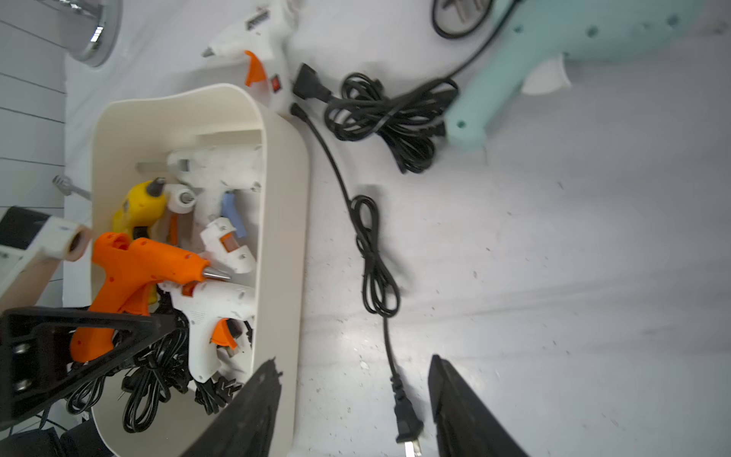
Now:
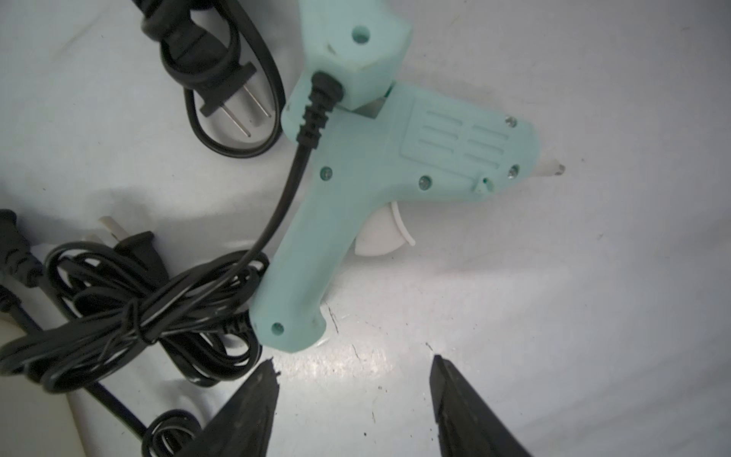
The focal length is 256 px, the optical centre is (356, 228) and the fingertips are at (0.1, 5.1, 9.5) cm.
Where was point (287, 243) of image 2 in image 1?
[478, 77]
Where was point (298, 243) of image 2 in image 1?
[488, 72]
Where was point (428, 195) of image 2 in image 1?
[594, 43]
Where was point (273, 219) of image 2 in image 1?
[469, 57]
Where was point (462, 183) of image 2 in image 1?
[625, 29]
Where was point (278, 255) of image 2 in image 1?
[471, 82]
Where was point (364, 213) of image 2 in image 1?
[540, 55]
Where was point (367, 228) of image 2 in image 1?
[535, 73]
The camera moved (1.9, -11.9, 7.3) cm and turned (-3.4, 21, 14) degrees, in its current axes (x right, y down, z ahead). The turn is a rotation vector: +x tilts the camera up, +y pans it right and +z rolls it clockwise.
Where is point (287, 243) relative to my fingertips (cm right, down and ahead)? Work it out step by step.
Same point in image 1: (478, 77)
Lens distortion: small, but non-square pixels can throw off triangulation
Depth by eye ≈ 10.2 cm
Right of the camera = (x - centre x) × depth / focal length = (287 - 356) × 10.2 / 256 = -2.7 cm
Down from the camera = (y - centre y) × depth / focal length = (243 - 228) × 10.2 / 256 = 0.6 cm
Offset = (right, down, depth) - fingertips = (-2.7, 0.6, 10.2) - (0.1, 5.1, 9.5) = (-2.8, -4.5, 0.7) cm
Would closing now pinch that exact spot? no
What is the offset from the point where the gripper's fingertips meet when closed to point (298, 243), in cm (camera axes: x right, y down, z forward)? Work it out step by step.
Same point in image 1: (488, 72)
Lens distortion: small, but non-square pixels can throw off triangulation
Depth by eye ≈ 10.0 cm
Right of the camera = (x - centre x) × depth / focal length = (298 - 356) × 10.0 / 256 = -2.3 cm
Down from the camera = (y - centre y) × depth / focal length = (243 - 228) × 10.0 / 256 = 0.6 cm
Offset = (right, down, depth) - fingertips = (-2.3, 0.6, 10.0) - (0.1, 5.1, 9.5) = (-2.4, -4.5, 0.5) cm
Would closing now pinch that exact spot? no
